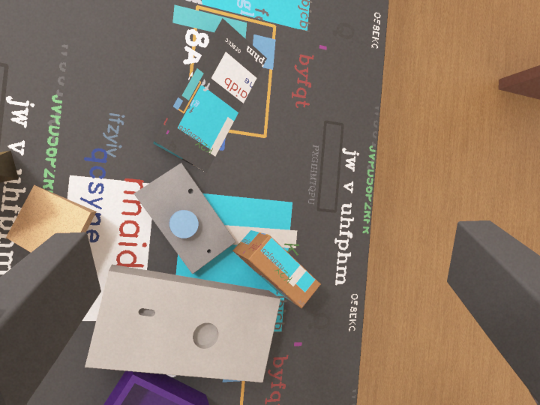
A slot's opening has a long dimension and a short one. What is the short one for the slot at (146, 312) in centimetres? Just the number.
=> 0.7
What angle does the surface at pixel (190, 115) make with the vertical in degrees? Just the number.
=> 73
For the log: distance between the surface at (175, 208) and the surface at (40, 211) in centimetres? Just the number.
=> 11.8
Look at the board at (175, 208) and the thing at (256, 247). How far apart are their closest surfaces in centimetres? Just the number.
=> 0.7
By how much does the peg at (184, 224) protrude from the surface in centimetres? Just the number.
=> 1.0
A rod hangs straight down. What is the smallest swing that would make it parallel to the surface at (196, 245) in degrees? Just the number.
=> 90
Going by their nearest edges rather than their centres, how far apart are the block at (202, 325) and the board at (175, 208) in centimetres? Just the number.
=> 0.6
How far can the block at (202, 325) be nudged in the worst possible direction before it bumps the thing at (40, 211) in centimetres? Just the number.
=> 3.5
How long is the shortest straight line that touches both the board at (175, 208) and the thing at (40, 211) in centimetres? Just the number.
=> 3.8
